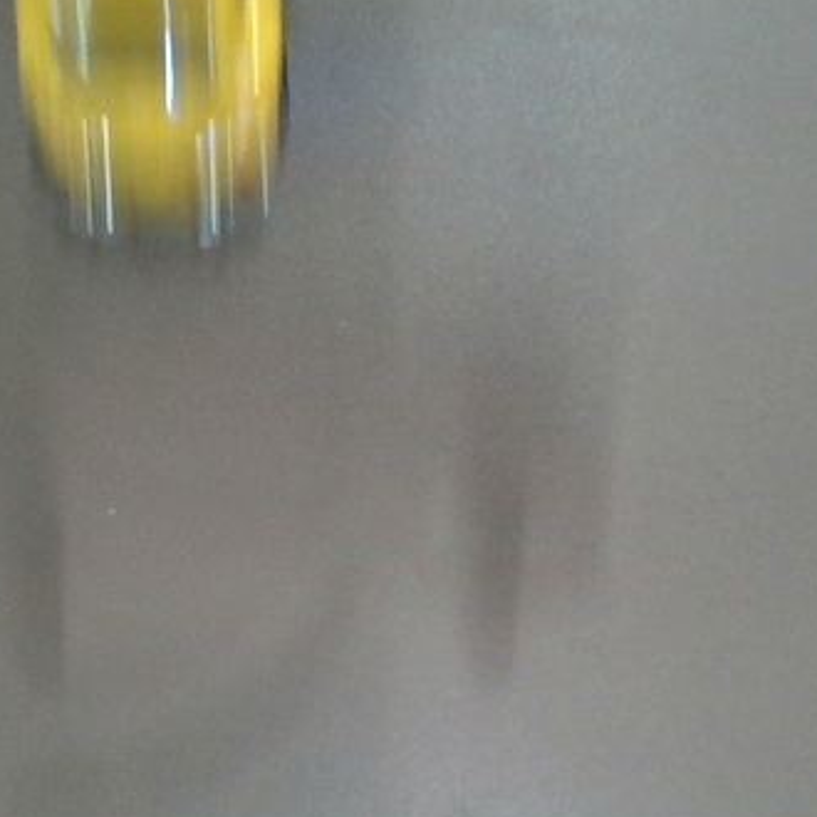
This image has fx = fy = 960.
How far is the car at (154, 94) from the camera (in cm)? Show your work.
True size ≈ 4.9 cm
Edges: (21, 94), (283, 94)
Size in pixels = 283 − 21 = 262 px
Depth = focal length × true size / size in pixels = 960 × 4.9 / 262 = 18.0 cm
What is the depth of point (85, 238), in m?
0.182
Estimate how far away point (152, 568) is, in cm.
19.3
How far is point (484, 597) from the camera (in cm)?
19.7
